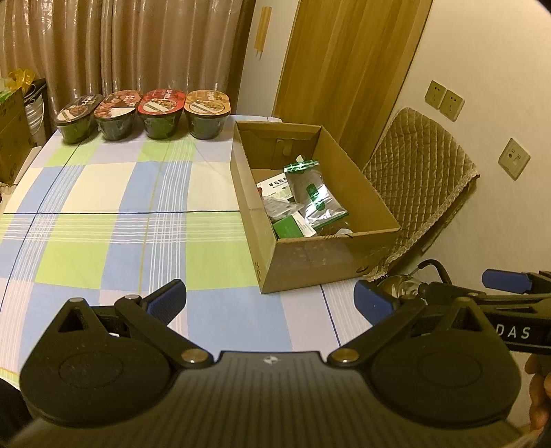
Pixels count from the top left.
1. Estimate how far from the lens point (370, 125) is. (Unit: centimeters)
97.3 centimeters
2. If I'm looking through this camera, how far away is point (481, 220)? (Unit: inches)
23.0 inches
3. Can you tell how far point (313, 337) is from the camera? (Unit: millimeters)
357 millimeters
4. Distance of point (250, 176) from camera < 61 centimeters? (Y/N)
Y
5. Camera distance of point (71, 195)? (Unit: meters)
0.445 meters
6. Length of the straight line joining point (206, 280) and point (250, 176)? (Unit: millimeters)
177 millimeters
